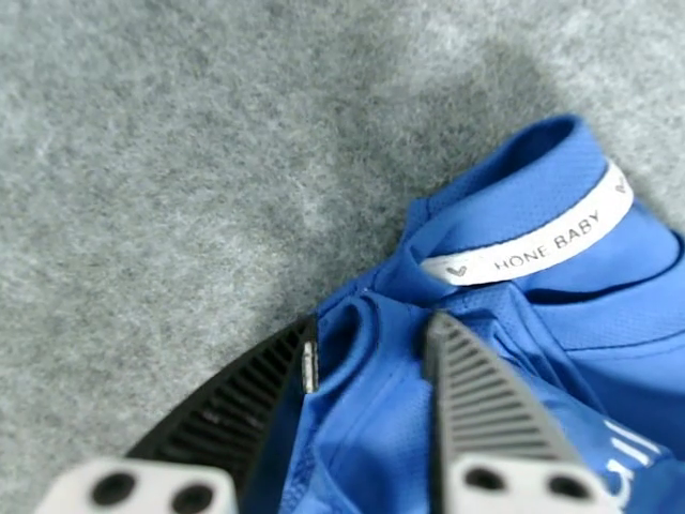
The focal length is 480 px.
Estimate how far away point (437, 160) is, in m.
0.14
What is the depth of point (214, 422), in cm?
8.9
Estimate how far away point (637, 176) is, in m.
0.14
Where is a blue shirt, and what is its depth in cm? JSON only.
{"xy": [557, 352], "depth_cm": 13.1}
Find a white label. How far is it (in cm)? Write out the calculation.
Position in the image: (534, 252)
Opposite edges: (449, 284), (631, 187)
Span in the image = √((631 − 449)² + (284 − 187)²) = 206 px
Actual span ≈ 4.8 cm
Distance from the camera = focal length × actual span / span in the image = 480 × 4.8 / 206 = 11.2 cm
